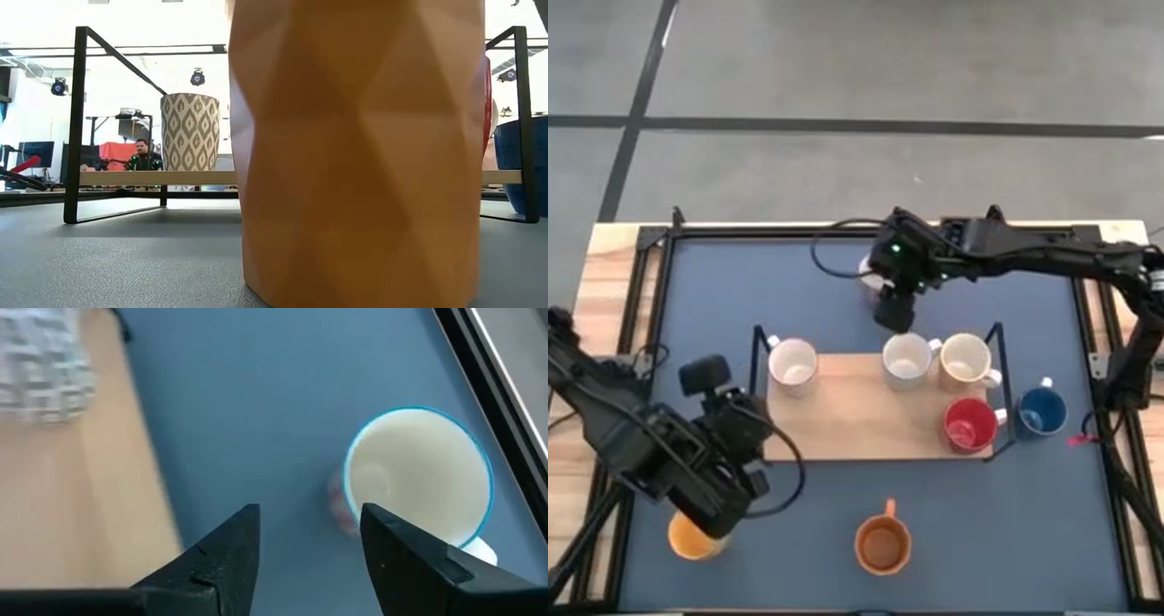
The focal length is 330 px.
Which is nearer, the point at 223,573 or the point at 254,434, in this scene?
the point at 223,573

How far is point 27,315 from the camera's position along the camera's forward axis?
17.7 centimetres

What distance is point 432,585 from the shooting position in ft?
0.209

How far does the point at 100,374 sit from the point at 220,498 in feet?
0.440

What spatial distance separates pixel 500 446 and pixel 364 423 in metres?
0.129

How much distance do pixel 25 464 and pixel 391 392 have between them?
305 millimetres

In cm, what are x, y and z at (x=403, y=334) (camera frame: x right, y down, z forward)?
(12.9, -12.7, 32.1)

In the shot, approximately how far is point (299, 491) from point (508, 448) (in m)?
0.200

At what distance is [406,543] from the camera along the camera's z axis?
75mm

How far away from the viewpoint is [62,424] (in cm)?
24.8

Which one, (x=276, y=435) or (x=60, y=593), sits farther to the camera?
(x=276, y=435)

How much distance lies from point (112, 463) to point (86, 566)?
72mm

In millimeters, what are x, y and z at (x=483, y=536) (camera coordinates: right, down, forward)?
(182, 66, 275)

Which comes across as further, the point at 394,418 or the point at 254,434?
the point at 254,434

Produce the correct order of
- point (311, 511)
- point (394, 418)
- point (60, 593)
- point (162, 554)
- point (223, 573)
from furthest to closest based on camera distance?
point (311, 511) → point (162, 554) → point (394, 418) → point (223, 573) → point (60, 593)

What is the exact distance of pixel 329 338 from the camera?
12.55 inches

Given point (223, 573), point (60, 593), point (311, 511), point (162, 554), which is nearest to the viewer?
point (60, 593)

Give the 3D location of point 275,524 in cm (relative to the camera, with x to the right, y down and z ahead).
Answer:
(0.2, 5.4, 27.6)

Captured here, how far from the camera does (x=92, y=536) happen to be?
229mm

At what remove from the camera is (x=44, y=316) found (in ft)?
0.612

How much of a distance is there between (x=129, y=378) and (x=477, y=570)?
26.9cm

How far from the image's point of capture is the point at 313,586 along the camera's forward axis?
0.867 feet

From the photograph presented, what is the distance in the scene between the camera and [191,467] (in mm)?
286
